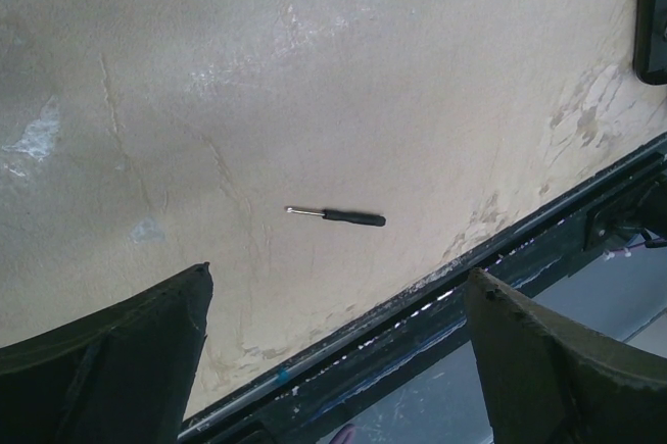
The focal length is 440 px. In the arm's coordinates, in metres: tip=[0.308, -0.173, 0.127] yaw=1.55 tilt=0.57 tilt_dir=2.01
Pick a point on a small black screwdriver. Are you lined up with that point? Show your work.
Small black screwdriver: at (360, 218)
Going straight down, the gripper lands at: (235, 137)
Error right in the image ≈ 0.078 m
Error up in the image ≈ -0.082 m
Image right, in the arm's axes = (cos(yaw), sin(yaw)) = (cos(1.55), sin(1.55)) = (0.021, 1.000)
Image up, in the arm's axes = (-sin(yaw), cos(yaw)) = (-1.000, 0.021)
Move = error right · image right + error up · image up = 0.078 · (0.021, 1.000) + (-0.082) · (-1.000, 0.021) = (0.084, 0.076) m
New position = tip + move = (0.308, -0.173) + (0.084, 0.076) = (0.392, -0.097) m
Distance to move = √(0.084² + 0.076²) = 0.113 m
Lined up (within 0.02 m)? 0.113 ≥ 0.02, so no
